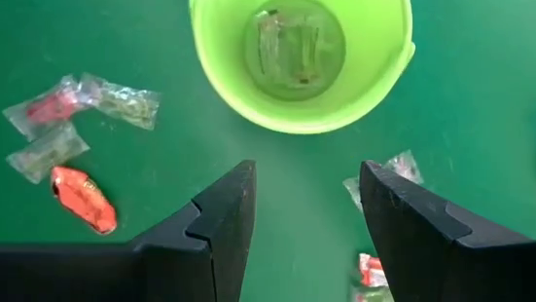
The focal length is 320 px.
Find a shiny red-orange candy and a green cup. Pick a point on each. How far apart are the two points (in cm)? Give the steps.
Shiny red-orange candy: pixel (79, 195), depth ≈ 31.5 cm
Green cup: pixel (302, 18), depth ≈ 31.4 cm
Offset across the image ≈ 28.4 cm
Depth offset = 31.5 − 31.4 = 0.1 cm
Distance = √(offset across the image² + depth offset²) = √(28.4² + 0.1²) = 28.4 cm
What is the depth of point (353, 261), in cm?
34.8
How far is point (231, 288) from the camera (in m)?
0.08
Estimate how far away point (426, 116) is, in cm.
33.8
